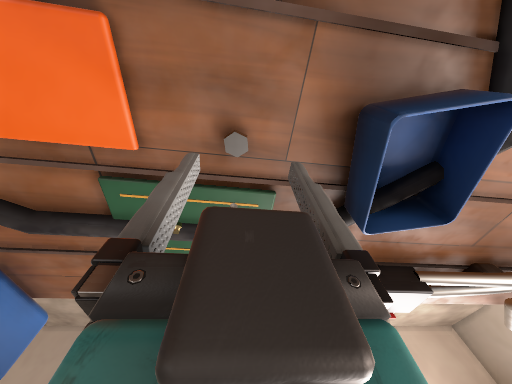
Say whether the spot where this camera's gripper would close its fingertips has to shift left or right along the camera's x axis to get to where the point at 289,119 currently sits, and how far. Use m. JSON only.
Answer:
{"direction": "right", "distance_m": 0.042}

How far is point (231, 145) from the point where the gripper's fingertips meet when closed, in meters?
0.030

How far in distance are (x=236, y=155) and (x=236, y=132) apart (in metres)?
0.023

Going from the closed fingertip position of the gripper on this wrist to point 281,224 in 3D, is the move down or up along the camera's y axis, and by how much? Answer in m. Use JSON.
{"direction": "down", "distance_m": 0.032}

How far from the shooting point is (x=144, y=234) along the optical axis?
79 mm

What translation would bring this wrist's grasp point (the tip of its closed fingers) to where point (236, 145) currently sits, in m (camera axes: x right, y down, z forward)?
(-0.010, -0.022, 0.014)

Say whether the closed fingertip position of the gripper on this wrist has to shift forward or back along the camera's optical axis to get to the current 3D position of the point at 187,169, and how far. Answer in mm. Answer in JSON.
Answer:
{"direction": "back", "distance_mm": 35}

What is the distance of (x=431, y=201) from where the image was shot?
0.727 ft

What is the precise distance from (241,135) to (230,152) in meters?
0.021

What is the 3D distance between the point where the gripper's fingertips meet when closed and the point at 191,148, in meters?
0.068

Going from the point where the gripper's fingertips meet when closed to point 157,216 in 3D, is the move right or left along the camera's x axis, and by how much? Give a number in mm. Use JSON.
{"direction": "left", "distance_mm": 39}

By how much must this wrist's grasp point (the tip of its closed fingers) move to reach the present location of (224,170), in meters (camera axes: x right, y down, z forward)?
(-0.027, -0.001, 0.042)

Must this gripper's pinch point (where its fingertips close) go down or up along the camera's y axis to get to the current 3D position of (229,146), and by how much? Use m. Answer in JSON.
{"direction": "up", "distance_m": 0.021}

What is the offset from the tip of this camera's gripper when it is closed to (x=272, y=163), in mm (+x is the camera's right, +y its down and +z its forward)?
(28, -9, 40)

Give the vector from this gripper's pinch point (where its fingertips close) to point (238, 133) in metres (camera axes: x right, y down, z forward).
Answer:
(-0.007, -0.032, 0.008)

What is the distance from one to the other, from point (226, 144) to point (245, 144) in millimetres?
19

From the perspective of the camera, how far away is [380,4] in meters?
0.138

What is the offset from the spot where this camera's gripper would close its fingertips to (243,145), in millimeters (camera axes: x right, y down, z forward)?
(-3, -22, 15)

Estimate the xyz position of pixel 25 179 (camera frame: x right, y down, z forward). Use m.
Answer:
(-0.256, -0.014, 0.205)

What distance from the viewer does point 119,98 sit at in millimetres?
158
